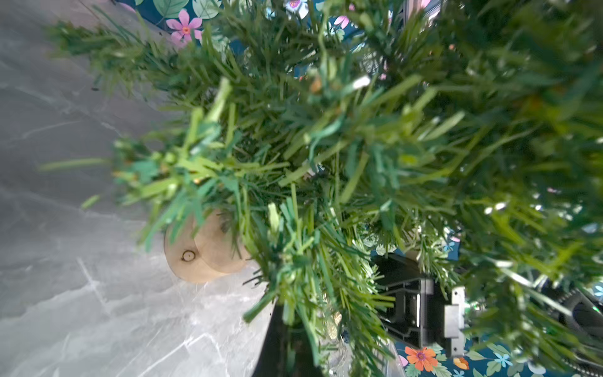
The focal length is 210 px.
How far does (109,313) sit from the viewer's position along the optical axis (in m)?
0.165

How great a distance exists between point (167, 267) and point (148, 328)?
0.050 m

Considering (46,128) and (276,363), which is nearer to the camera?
(276,363)

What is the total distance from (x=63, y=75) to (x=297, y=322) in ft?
0.952

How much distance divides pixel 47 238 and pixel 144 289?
0.078 meters

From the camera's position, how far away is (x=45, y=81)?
18.5 centimetres

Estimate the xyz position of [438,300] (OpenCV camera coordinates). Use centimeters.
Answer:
(12.7, 8.9, 18.1)

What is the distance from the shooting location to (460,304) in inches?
6.89

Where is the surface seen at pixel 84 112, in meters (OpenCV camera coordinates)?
(-0.199, -0.071, 0.203)

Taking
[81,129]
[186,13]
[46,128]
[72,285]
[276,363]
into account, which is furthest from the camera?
[186,13]

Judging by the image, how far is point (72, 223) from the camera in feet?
0.547

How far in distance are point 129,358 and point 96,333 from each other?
3.1 centimetres

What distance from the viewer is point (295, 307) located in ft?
0.270

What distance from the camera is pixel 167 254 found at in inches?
8.29

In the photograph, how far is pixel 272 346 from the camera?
67 mm

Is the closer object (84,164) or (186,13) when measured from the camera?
(84,164)

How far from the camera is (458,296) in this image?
17.3 cm
